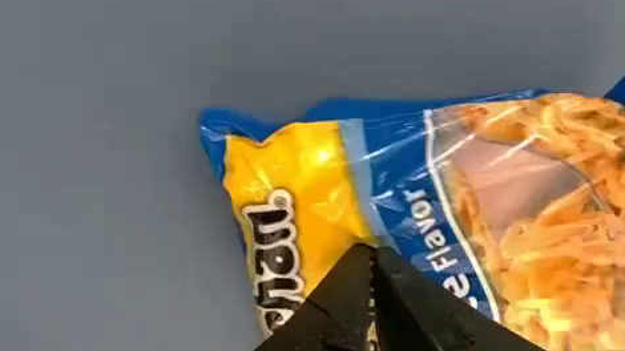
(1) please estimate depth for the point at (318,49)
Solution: Roughly 112mm
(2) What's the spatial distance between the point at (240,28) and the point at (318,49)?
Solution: Roughly 20mm
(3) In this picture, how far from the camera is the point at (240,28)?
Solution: Roughly 110mm
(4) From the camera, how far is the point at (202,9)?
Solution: Roughly 108mm
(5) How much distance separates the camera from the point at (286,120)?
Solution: Roughly 118mm
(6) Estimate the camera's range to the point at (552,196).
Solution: Roughly 102mm
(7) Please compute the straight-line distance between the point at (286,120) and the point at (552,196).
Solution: Roughly 70mm
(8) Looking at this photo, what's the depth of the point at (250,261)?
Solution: Roughly 106mm
